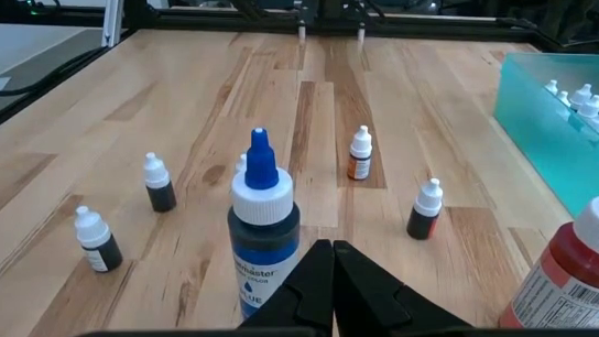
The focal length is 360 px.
**Robot self-check: advance 0.02 metres in gripper direction; still short of the red-capped food coloring bottle at 589,269? (yes/no)**
yes

**distance left right from fingers to the blue-capped bottle at 264,213 (meters)? Tell me briefly.**
Maybe 0.026 metres to the left.

**Need the left-right offset of the red-capped food coloring bottle at 589,269 wrt the fingertips. Report lengths in meters. Tell me briefly.**
0.110 metres to the right, more or less.

**How far forward of the tool tip is the blue-capped bottle at 264,213, along the tool axis (meters)? Tell me briefly.**
Around 0.044 metres forward.

